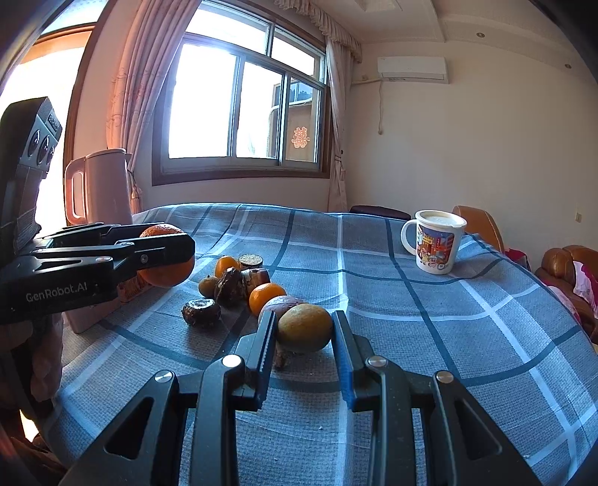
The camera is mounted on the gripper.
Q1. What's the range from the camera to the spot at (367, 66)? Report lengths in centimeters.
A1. 192.7 cm

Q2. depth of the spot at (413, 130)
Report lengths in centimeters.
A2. 193.6 cm

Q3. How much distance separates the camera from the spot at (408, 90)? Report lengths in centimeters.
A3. 179.4 cm

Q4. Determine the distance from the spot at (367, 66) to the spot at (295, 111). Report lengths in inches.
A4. 46.7 in

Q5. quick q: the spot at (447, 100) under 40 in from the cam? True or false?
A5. False

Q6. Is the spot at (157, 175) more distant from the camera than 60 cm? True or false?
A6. True

